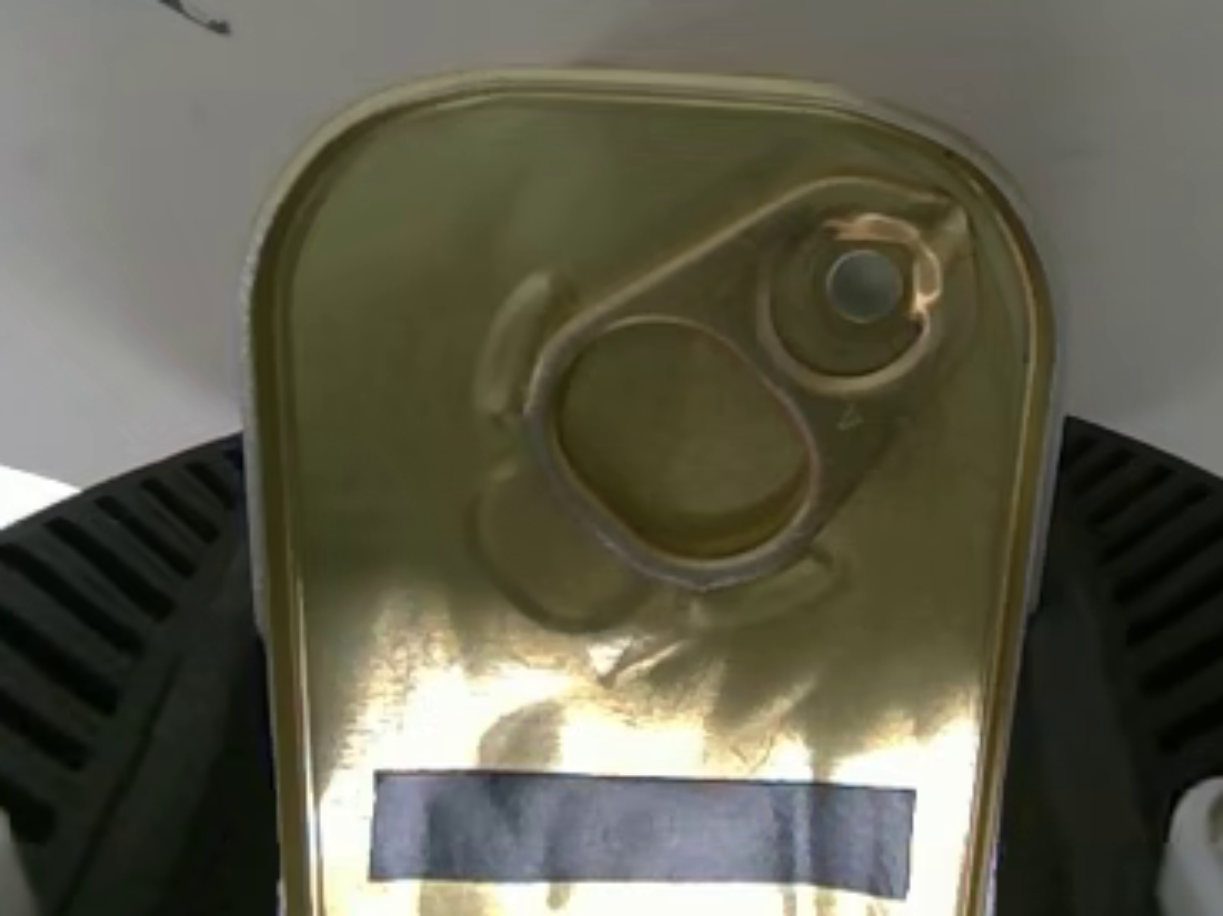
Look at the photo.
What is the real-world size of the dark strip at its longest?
0.038 metres
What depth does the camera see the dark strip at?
0.093 metres
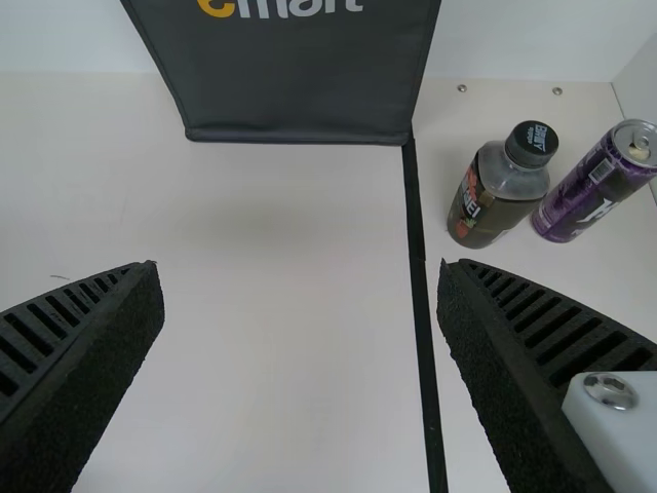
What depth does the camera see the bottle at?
0.374 metres
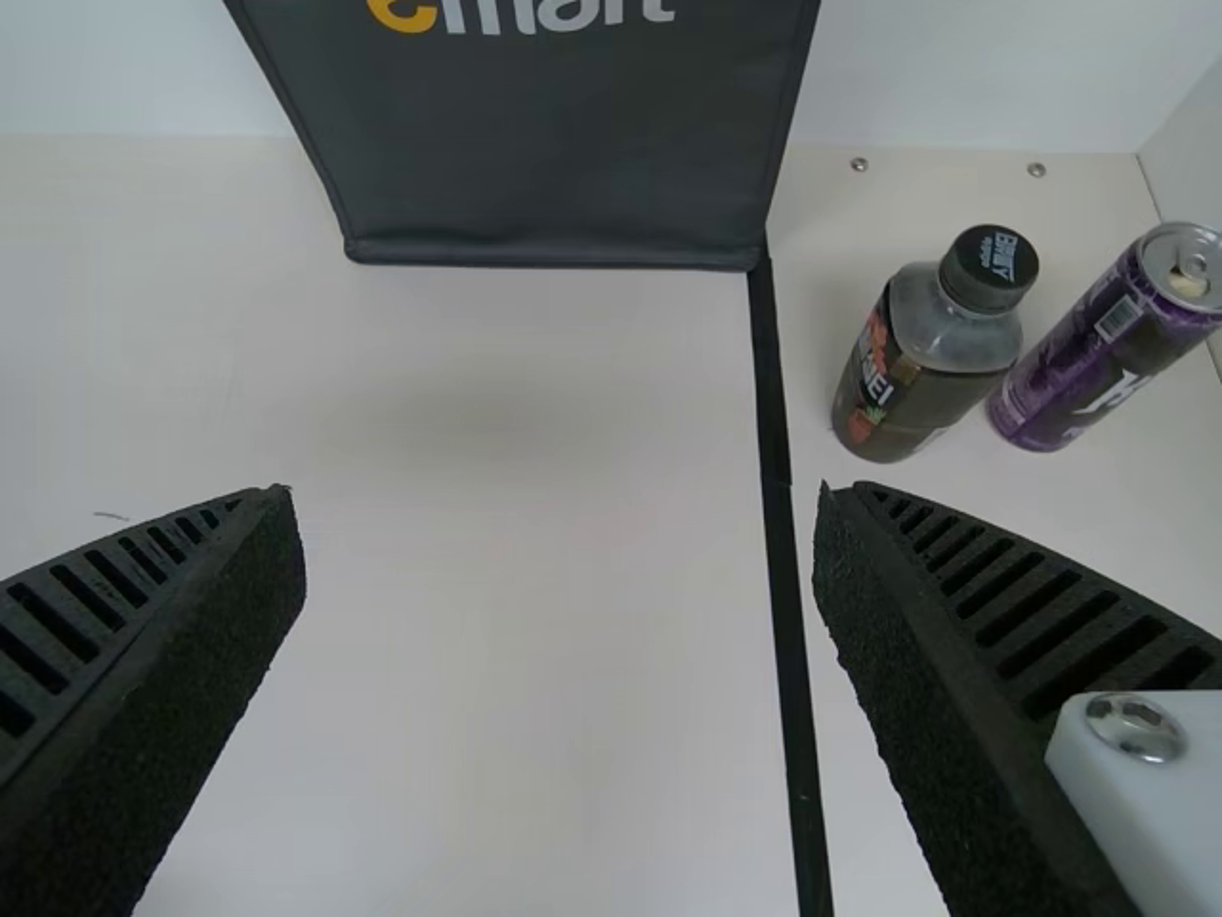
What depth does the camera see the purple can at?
0.386 metres
